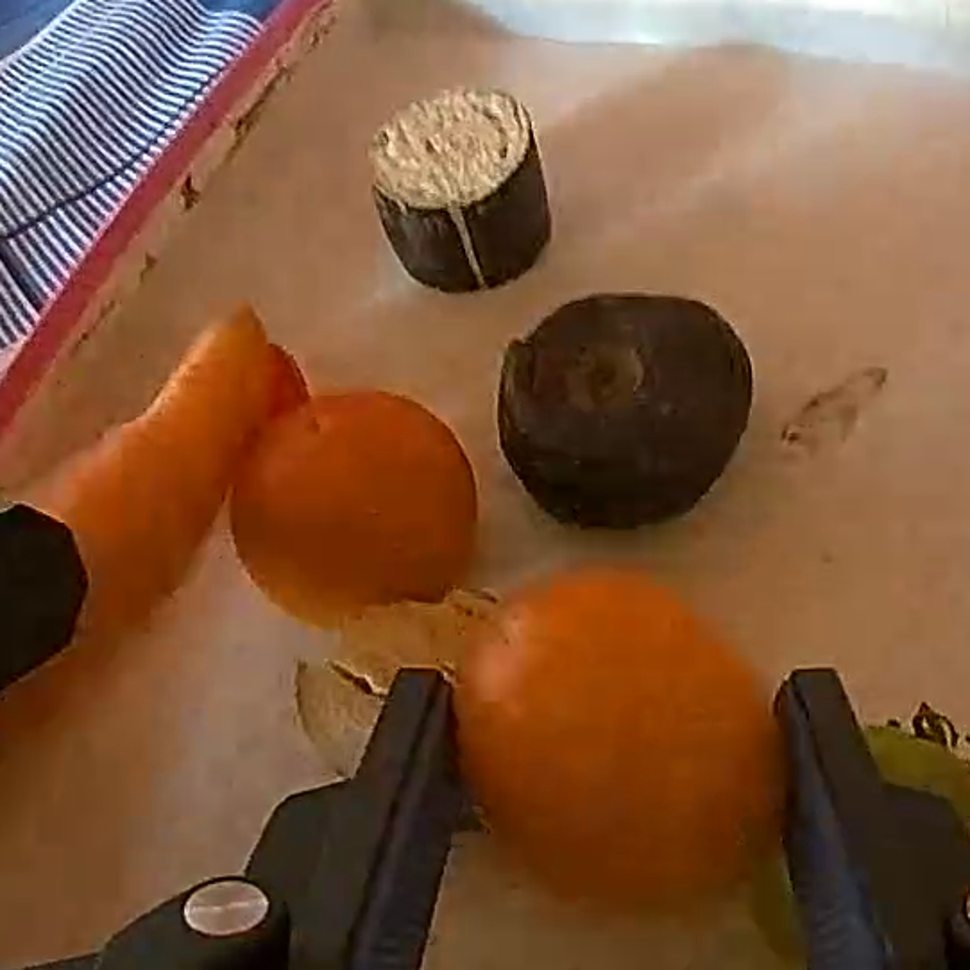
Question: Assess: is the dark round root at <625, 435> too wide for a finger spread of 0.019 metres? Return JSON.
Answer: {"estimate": true}

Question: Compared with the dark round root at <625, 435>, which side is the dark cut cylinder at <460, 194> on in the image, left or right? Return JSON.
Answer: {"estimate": "left"}

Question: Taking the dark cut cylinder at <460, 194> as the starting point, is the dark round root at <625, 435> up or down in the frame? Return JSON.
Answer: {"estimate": "down"}

